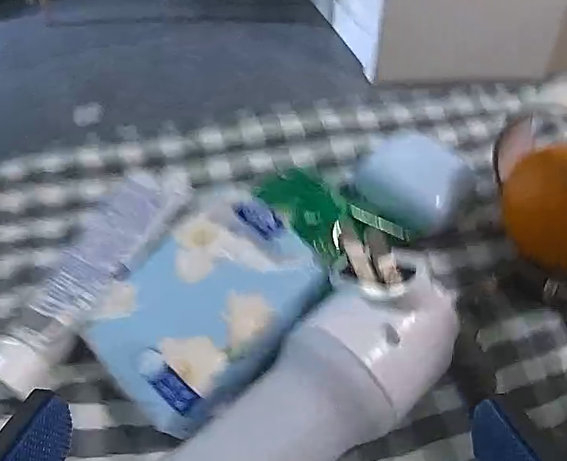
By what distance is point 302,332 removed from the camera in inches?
5.35

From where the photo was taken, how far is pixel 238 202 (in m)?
0.164

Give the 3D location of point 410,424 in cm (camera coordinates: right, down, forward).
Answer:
(4.2, 6.3, 14.7)

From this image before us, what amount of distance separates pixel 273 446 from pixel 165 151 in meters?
0.155

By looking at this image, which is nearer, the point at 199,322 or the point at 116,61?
the point at 199,322

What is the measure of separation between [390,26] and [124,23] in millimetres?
907

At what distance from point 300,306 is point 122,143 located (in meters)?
0.137

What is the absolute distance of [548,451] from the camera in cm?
7.8

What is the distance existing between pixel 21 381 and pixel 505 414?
5.70 inches

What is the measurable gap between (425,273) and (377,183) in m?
0.071

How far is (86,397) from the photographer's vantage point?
0.491 ft

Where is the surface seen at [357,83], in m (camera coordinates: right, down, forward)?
(0.194, -0.385, 1.229)

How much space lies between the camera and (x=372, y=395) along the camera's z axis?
0.122 metres

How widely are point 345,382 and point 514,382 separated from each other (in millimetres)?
76

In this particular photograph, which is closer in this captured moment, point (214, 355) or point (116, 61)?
point (214, 355)

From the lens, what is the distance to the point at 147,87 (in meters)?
1.207

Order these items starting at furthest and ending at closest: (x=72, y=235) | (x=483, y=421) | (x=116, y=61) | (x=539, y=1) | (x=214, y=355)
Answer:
(x=116, y=61)
(x=539, y=1)
(x=72, y=235)
(x=214, y=355)
(x=483, y=421)

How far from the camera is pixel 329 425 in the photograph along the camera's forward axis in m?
0.122

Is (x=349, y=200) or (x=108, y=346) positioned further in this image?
(x=349, y=200)

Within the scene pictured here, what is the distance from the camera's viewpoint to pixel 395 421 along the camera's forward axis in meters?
0.128

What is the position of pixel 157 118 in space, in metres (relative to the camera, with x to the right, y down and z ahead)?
(-0.296, -0.268, 1.113)

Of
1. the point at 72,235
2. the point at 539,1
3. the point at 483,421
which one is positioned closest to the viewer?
the point at 483,421

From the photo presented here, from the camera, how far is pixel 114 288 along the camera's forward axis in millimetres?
155
